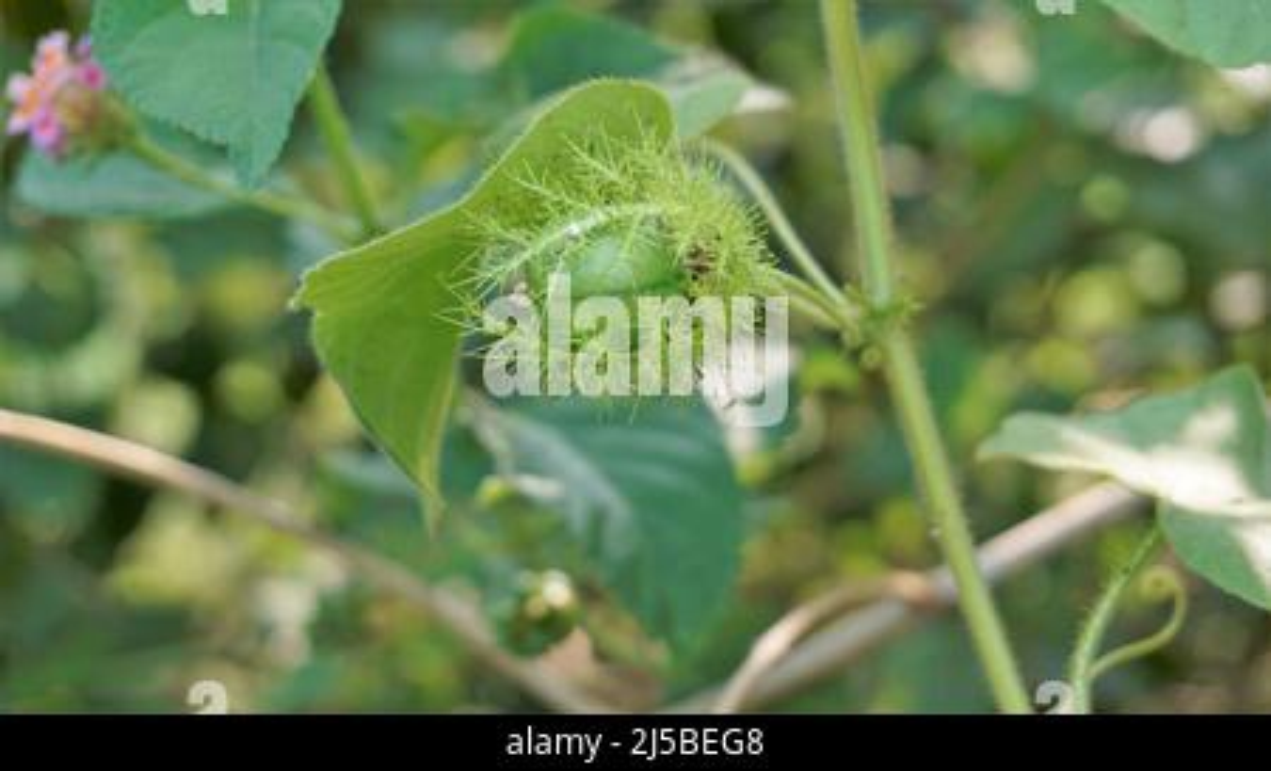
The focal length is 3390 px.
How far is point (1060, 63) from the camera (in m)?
0.78
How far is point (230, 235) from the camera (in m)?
0.82
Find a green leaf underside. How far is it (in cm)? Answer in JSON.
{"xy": [427, 281], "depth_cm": 45.5}
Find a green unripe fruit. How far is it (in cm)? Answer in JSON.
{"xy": [617, 266], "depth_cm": 42.8}
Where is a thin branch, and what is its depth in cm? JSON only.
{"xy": [941, 597], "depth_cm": 60.3}
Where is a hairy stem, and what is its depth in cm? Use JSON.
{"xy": [238, 193], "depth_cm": 56.4}
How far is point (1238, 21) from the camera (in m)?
0.45
